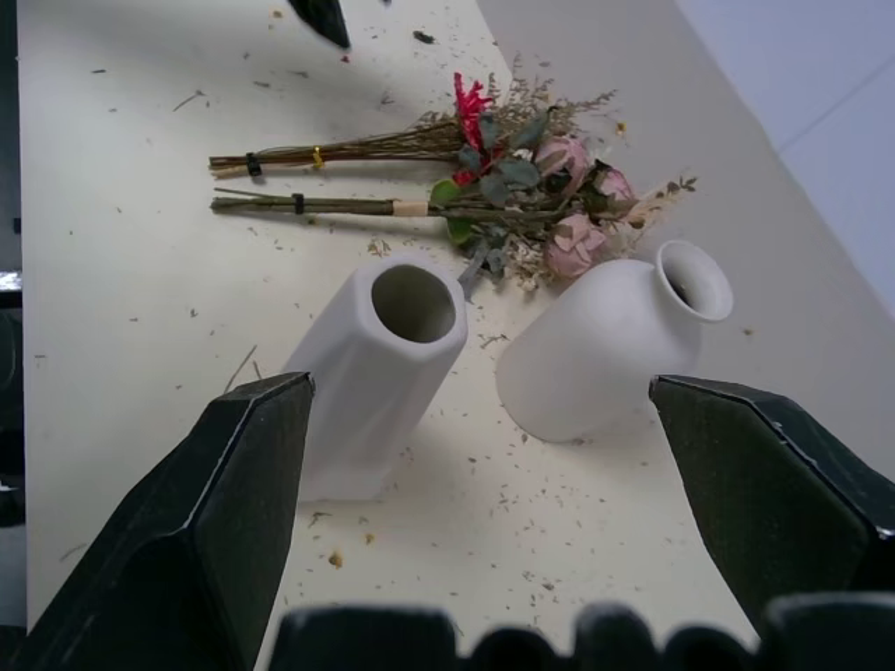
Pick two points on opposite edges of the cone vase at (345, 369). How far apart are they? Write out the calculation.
Real span ~ 5.5 cm
Edge pixels: (299, 343), (423, 414)
Span in pixels = sqrt((423 - 299)**2 + (414 - 343)**2) = 143 px
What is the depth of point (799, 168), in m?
0.650
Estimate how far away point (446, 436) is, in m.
0.329
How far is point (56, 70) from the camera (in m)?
0.331
